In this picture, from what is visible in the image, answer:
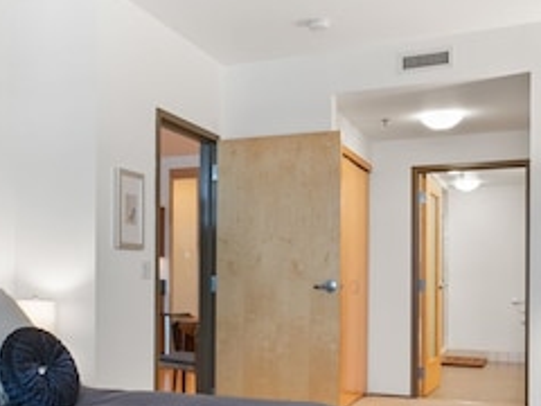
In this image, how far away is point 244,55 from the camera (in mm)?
5381

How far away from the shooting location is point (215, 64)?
549cm

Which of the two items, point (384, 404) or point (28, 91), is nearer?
point (28, 91)

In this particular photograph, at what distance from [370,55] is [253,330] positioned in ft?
6.58

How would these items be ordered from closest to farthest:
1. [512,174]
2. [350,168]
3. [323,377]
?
1. [323,377]
2. [350,168]
3. [512,174]

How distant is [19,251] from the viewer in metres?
3.91

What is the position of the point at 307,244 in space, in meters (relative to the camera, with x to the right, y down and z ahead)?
(0.23, 0.30, 5.19)

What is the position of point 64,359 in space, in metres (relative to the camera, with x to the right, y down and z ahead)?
(-0.75, 0.57, 2.60)

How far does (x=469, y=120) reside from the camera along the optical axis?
21.4 ft

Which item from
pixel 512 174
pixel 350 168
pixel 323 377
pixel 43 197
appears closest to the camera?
pixel 43 197

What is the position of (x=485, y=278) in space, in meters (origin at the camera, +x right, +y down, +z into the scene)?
(2.68, 1.01, 10.07)

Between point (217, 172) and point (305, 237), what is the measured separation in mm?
807

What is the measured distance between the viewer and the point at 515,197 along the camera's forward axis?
32.7ft

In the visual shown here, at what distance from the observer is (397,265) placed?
276 inches

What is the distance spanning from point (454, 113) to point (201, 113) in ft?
6.44

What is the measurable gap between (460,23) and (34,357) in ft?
11.5

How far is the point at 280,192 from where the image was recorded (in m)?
5.27

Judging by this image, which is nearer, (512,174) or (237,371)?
(237,371)

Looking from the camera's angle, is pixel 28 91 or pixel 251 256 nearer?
pixel 28 91

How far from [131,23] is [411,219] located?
3634 millimetres

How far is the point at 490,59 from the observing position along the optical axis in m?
5.01

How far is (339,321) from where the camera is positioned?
507cm

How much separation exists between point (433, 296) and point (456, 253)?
2276 millimetres
